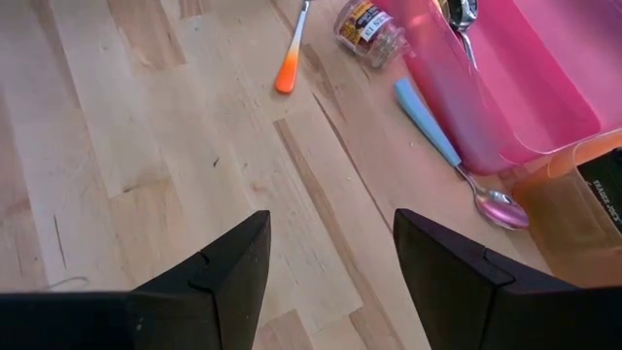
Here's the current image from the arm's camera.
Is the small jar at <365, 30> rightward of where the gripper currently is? yes
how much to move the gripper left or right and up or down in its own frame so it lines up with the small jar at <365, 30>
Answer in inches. right by 1.4in, up by 2.9in
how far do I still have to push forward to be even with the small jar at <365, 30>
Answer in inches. 7.6in
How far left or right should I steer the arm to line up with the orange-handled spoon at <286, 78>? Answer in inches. left by 1.2in
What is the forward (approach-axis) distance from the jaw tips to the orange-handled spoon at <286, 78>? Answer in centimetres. 18.9cm
